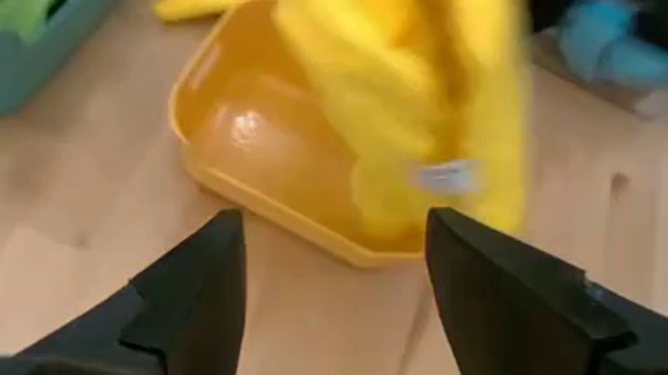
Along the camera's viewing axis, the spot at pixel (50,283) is 37.0 cm out.
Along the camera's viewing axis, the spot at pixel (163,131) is 43.8 cm out.
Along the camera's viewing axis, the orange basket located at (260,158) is 44.9 cm out.
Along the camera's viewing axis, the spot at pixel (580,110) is 58.7 cm out.
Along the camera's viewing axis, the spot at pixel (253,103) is 46.8 cm out.
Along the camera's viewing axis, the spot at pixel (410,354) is 42.9 cm out.
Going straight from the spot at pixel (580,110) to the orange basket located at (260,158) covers 33.7 cm.
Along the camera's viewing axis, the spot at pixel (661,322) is 6.8 cm out.
